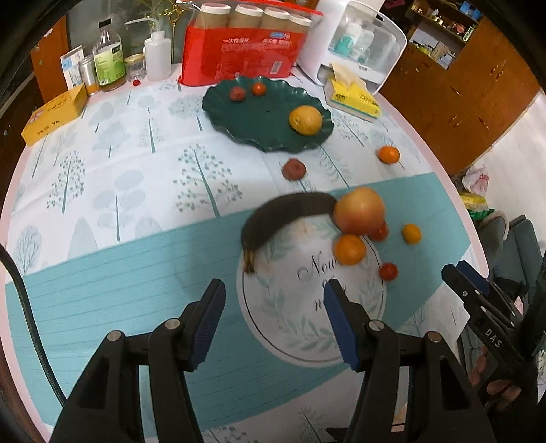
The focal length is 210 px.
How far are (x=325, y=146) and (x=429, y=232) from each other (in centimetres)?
27.0

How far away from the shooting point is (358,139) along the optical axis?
389 mm

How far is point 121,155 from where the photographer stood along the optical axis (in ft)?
0.798

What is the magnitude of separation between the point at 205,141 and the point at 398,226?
34.2 centimetres

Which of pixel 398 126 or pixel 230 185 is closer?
pixel 230 185

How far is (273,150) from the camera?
0.309 m

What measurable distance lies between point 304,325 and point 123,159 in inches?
13.09

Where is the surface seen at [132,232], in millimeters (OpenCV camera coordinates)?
(-163, 1, 208)

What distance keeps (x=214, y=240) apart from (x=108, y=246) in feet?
0.442

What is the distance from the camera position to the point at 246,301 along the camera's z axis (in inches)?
8.34

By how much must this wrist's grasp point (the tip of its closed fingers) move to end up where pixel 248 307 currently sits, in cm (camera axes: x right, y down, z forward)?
(-2.4, 4.5, 7.9)

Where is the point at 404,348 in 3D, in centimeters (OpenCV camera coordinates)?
(5.3, 4.7, 6.2)

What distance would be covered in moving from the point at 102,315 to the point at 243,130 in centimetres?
32.4

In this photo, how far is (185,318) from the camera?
0.081m

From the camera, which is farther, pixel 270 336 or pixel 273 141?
pixel 273 141

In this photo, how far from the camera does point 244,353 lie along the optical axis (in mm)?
189

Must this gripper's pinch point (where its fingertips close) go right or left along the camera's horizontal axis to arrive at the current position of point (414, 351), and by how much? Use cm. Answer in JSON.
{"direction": "right", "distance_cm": 5.8}

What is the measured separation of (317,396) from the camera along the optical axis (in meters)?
0.181

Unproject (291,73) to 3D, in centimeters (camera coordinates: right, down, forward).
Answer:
(5.5, -43.6, 46.0)

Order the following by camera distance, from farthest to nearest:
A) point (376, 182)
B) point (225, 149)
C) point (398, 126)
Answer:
point (398, 126), point (376, 182), point (225, 149)

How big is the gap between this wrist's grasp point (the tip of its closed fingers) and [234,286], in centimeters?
9.6

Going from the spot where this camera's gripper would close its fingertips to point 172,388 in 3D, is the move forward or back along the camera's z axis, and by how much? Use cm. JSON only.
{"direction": "back", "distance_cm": 8.7}

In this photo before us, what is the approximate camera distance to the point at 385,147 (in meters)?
0.359

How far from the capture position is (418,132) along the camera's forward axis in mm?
1445

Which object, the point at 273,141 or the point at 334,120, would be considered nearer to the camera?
the point at 273,141

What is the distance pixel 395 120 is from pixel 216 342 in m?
0.721

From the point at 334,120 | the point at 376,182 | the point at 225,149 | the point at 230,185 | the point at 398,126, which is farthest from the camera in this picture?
the point at 398,126
